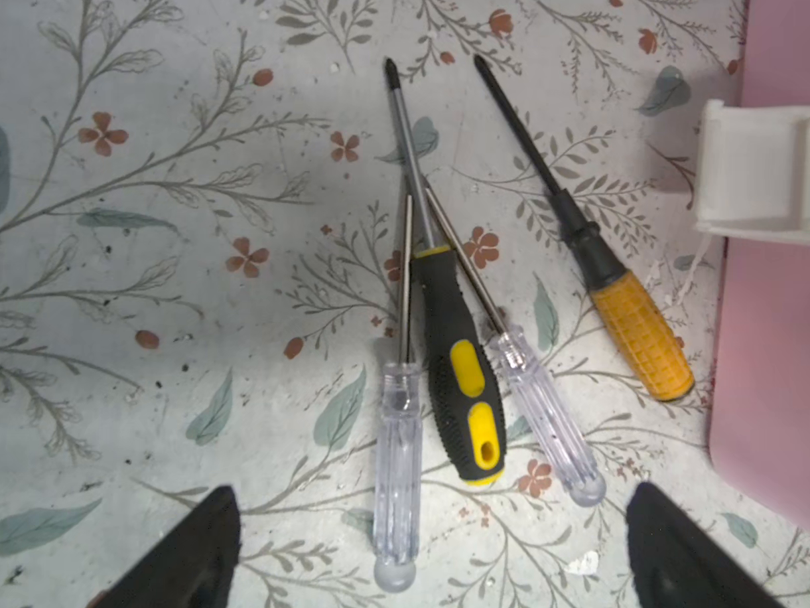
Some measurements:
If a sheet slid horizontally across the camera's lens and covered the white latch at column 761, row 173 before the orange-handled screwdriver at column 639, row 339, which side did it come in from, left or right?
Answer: Right
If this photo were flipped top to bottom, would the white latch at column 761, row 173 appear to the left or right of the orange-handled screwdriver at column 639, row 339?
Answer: Right
